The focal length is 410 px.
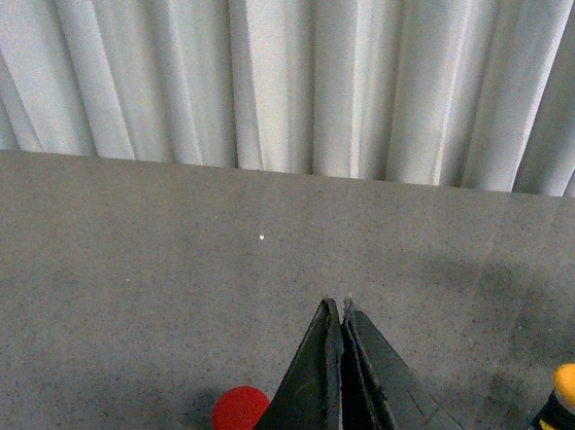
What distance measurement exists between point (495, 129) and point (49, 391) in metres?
0.647

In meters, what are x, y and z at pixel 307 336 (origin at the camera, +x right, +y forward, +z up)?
(0.004, 0.082, -0.024)

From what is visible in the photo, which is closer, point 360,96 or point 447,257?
point 447,257

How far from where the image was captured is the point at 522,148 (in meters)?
0.627

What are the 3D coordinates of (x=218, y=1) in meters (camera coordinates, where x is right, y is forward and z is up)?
(-0.099, 0.603, 0.310)

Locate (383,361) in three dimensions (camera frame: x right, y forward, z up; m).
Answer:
(0.018, 0.075, -0.027)

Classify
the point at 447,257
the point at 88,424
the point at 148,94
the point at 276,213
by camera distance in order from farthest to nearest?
the point at 148,94, the point at 276,213, the point at 447,257, the point at 88,424

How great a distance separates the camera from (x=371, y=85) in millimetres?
634

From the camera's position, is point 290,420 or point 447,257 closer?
point 290,420

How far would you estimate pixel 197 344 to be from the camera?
39.5cm

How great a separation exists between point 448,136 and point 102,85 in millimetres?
571

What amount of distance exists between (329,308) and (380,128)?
24.33 inches

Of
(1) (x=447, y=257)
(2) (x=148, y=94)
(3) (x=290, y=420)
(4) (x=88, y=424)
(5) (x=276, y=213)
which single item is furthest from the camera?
(2) (x=148, y=94)

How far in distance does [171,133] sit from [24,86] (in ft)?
0.857

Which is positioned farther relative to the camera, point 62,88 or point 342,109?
point 62,88

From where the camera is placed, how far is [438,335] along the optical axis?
402 millimetres

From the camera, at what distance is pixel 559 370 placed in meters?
0.281

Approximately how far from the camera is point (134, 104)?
2.325 feet

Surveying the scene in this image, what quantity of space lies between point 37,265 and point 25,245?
6.0 cm

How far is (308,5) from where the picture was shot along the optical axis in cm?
58.1

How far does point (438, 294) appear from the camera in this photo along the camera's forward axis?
45.6 centimetres

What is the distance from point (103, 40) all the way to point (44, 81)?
0.491 ft

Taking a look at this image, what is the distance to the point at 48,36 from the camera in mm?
678
